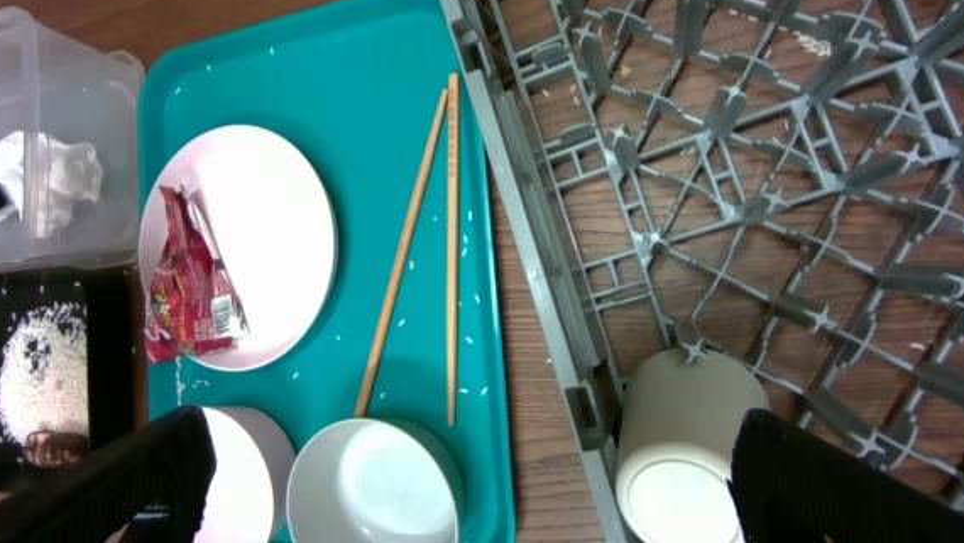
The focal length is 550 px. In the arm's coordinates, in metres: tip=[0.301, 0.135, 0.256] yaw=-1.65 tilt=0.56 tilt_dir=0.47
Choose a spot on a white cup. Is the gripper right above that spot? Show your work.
White cup: at (690, 400)
Where the gripper would land: (600, 309)
Gap right in the picture ≈ 0.048 m
Gap up in the picture ≈ -0.034 m
Picture right, in the arm's axes = (cos(yaw), sin(yaw)) = (cos(-1.65), sin(-1.65)) = (-0.079, -0.997)
Picture up, in the arm's axes = (-sin(yaw), cos(yaw)) = (0.997, -0.079)
Move = gap right × picture right + gap up × picture up = 0.048 × (-0.079, -0.997) + (-0.034) × (0.997, -0.079) = (-0.038, -0.045) m
New position = tip + move = (0.301, 0.135) + (-0.038, -0.045) = (0.263, 0.090) m
Distance to move = √((-0.038)² + (-0.045)²) = 0.059 m
Lined up (within 0.02 m)? 0.059 ≥ 0.02, so no
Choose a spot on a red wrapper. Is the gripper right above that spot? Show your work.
Red wrapper: at (195, 320)
Where the gripper would land: (600, 309)
Gap right in the picture ≈ -0.302 m
Gap up in the picture ≈ -0.018 m
Picture right, in the arm's axes = (cos(yaw), sin(yaw)) = (cos(-1.65), sin(-1.65)) = (-0.079, -0.997)
Picture up, in the arm's axes = (-sin(yaw), cos(yaw)) = (0.997, -0.079)
Move = gap right × picture right + gap up × picture up = -0.302 × (-0.079, -0.997) + (-0.018) × (0.997, -0.079) = (0.006, 0.303) m
New position = tip + move = (0.301, 0.135) + (0.006, 0.303) = (0.307, 0.438) m
Distance to move = √(0.006² + 0.303²) = 0.303 m
Lined up (within 0.02 m)? 0.303 ≥ 0.02, so no
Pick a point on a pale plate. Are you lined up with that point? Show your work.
Pale plate: at (241, 163)
Where the gripper would land: (600, 309)
Gap right in the picture ≈ -0.273 m
Gap up in the picture ≈ 0.105 m
Picture right, in the arm's axes = (cos(yaw), sin(yaw)) = (cos(-1.65), sin(-1.65)) = (-0.079, -0.997)
Picture up, in the arm's axes = (-sin(yaw), cos(yaw)) = (0.997, -0.079)
Move = gap right × picture right + gap up × picture up = -0.273 × (-0.079, -0.997) + 0.105 × (0.997, -0.079) = (0.126, 0.264) m
New position = tip + move = (0.301, 0.135) + (0.126, 0.264) = (0.427, 0.399) m
Distance to move = √(0.126² + 0.264²) = 0.293 m
Lined up (within 0.02 m)? 0.293 ≥ 0.02, so no
